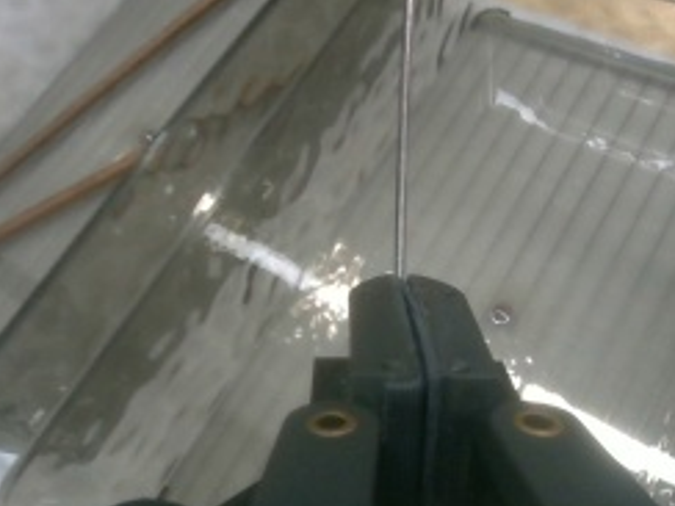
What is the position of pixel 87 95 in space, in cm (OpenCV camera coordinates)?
(-12.2, -7.7, 29.8)

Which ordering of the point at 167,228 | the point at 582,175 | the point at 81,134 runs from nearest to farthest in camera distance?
1. the point at 167,228
2. the point at 582,175
3. the point at 81,134

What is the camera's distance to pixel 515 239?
0.745 ft

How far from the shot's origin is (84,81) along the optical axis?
310 mm

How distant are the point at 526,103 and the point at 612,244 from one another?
0.071 m

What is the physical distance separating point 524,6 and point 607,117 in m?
0.065

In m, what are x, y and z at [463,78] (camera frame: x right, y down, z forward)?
(0.054, -0.075, 0.263)

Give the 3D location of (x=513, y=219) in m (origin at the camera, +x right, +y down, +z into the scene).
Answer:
(0.067, -0.013, 0.230)

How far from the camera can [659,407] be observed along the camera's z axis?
193 millimetres

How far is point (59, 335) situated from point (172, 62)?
0.569ft

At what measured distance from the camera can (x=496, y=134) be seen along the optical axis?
0.814 feet

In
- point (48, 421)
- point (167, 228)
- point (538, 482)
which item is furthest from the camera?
point (167, 228)

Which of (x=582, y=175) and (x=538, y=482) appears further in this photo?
(x=582, y=175)

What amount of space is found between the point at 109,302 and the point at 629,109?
208mm

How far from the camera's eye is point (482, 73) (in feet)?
0.859

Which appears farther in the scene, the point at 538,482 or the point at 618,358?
the point at 618,358

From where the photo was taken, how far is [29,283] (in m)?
0.266

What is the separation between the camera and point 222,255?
0.666 feet

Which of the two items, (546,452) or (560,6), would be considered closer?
(546,452)

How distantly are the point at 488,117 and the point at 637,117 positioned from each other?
58 millimetres

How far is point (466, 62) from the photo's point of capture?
26.6cm

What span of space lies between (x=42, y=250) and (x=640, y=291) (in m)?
0.247

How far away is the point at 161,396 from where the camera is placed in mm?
191
